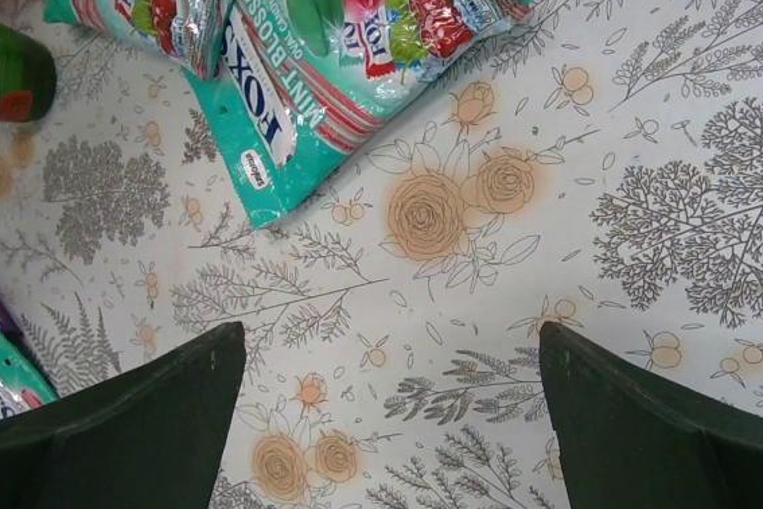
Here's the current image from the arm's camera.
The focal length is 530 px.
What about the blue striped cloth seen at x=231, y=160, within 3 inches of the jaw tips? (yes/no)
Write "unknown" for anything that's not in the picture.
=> unknown
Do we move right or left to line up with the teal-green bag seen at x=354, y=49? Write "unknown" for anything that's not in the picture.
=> left
